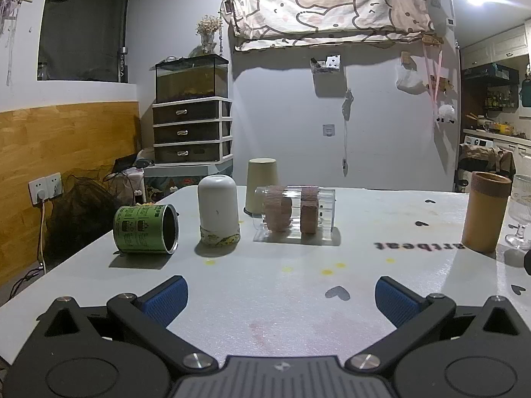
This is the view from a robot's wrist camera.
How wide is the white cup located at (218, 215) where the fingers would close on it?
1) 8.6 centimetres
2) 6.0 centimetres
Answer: 2)
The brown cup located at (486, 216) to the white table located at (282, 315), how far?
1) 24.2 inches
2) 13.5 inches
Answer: 2)
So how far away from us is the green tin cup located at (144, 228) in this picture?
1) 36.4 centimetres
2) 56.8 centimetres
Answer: 1)
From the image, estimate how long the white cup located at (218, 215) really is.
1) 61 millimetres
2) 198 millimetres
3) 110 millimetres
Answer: 3)
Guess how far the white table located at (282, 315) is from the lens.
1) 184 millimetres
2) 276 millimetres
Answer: 2)
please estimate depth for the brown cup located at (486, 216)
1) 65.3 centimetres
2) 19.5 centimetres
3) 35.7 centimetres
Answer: 3)
